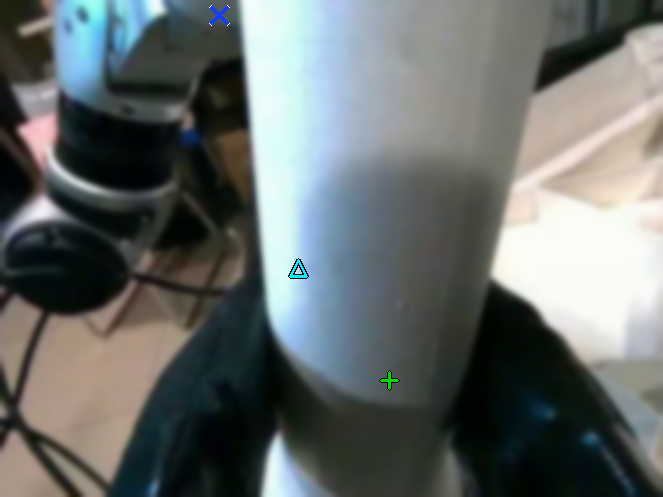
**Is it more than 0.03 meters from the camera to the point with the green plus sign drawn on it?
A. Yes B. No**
A

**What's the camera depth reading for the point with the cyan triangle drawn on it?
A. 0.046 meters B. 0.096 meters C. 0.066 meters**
C

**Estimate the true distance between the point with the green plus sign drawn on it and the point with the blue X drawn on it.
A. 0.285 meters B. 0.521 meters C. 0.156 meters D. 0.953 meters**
C

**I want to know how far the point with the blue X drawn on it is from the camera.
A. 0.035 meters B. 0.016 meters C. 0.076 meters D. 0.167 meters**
D

